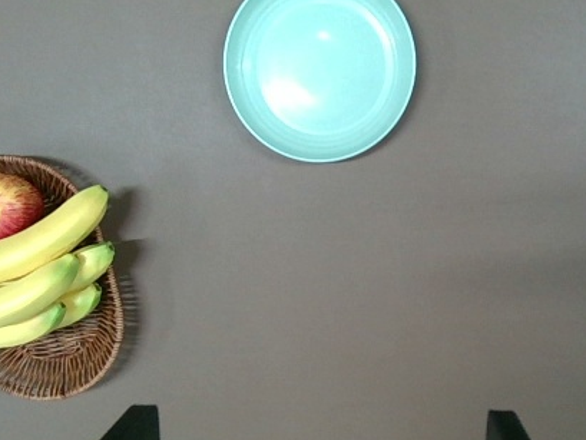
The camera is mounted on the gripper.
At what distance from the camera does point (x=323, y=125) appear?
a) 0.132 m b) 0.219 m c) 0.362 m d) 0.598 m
d
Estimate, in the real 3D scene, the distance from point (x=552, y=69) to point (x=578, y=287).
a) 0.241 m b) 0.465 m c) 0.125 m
a
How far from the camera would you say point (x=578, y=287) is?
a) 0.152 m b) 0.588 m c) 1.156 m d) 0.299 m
b
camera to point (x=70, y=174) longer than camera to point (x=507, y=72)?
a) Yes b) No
a
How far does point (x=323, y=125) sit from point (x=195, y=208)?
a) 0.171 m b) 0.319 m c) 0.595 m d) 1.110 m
a
